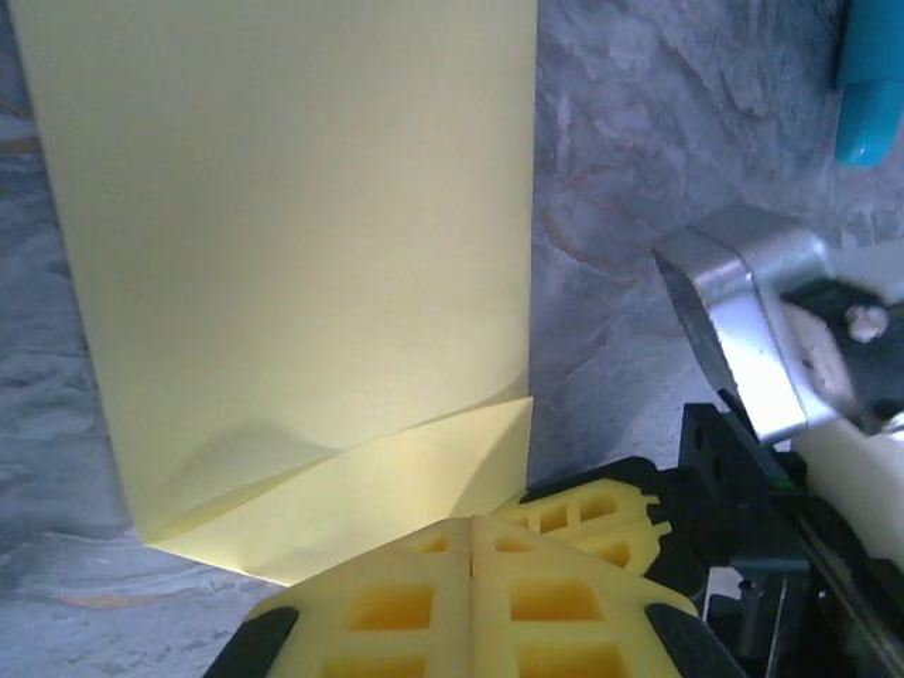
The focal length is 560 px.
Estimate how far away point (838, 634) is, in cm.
10.9
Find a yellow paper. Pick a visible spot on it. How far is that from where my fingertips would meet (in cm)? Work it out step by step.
Where the fingertips would meet: pixel (466, 548), depth ≈ 9.3 cm
Yellow paper: pixel (290, 180), depth ≈ 10.7 cm
Ahead = object depth − fingertip depth = 10.7 − 9.3 = 1.4 cm
Right of the fingertips ≈ -3.4 cm
Down from the fingertips ≈ -6.6 cm
Total distance = √(ahead² + right² + down²) = √(1.4² + (-3.4)² + (-6.6)²) = 7.6 cm
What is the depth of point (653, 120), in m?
0.18
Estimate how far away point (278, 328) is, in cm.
11.1
